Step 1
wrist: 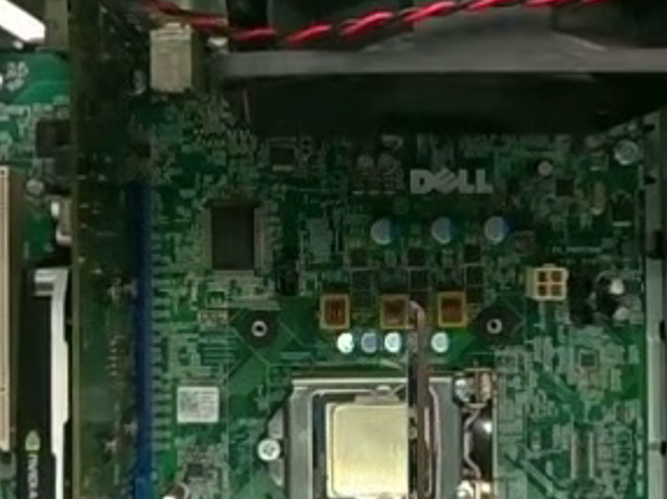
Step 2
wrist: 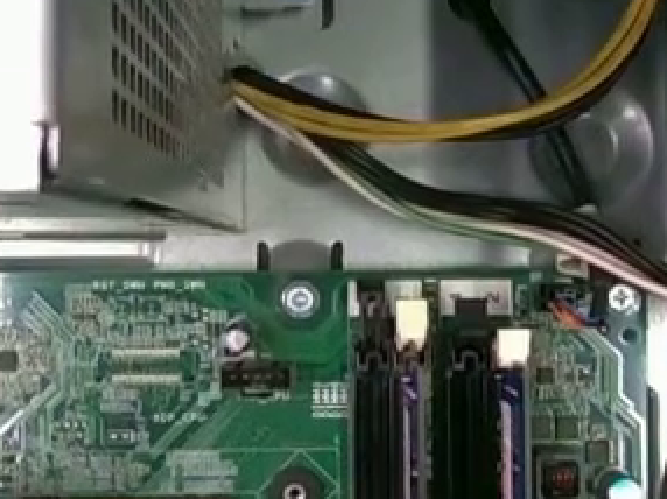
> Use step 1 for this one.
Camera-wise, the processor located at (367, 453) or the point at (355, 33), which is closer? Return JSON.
{"answer": "point at (355, 33)"}
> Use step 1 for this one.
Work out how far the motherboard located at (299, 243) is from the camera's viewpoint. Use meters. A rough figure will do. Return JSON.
{"answer_m": 0.29}
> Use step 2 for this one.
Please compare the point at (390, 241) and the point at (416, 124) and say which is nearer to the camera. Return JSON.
{"answer": "point at (416, 124)"}
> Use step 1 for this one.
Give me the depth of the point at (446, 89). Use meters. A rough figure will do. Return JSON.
{"answer_m": 0.18}
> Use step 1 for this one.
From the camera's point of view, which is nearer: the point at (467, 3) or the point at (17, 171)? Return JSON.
{"answer": "point at (467, 3)"}
